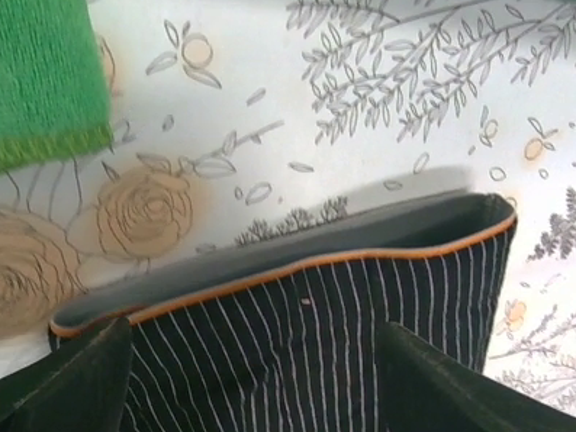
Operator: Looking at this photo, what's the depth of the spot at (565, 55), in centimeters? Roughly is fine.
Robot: 21 cm
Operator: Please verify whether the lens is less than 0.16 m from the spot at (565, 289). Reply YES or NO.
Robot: NO
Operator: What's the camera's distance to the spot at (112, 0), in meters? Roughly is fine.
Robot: 0.13 m
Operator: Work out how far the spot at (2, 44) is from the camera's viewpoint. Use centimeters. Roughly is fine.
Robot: 11 cm
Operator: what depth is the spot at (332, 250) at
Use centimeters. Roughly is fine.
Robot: 18 cm
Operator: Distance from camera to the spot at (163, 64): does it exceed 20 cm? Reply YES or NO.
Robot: NO
